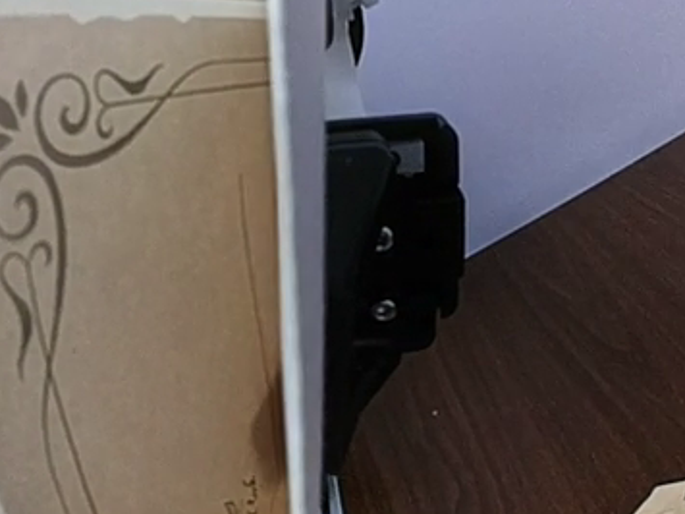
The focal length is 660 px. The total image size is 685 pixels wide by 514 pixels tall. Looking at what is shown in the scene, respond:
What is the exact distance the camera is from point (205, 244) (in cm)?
8.4

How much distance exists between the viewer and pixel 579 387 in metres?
0.51

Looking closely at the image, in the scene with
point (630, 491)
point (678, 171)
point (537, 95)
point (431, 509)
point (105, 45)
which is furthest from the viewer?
point (537, 95)

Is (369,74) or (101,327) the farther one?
(369,74)

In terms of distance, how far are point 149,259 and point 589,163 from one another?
78.0cm

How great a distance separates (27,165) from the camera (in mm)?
61

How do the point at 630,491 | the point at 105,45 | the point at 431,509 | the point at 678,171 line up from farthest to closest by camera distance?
the point at 678,171 → the point at 431,509 → the point at 630,491 → the point at 105,45

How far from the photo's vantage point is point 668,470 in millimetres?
404

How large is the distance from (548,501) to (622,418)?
0.284 ft

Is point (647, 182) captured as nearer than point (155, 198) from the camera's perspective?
No

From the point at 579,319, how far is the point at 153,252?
55.3 centimetres

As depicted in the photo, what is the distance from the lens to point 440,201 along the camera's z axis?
0.19 meters

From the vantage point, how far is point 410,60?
2.254 ft

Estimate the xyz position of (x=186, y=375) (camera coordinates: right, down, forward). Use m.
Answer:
(-0.021, 0.016, 0.085)

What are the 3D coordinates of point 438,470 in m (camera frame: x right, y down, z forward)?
(0.080, 0.173, 0.513)

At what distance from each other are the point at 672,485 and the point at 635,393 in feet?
0.39

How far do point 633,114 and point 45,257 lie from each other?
81.7 centimetres

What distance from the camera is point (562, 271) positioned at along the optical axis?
63.6 cm

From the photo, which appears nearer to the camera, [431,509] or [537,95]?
[431,509]

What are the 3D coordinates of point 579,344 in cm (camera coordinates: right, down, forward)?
(20.8, 7.6, 54.6)

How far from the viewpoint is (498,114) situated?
72.9 centimetres

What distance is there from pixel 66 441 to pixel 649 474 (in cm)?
44.3

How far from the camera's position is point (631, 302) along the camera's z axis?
0.55 metres
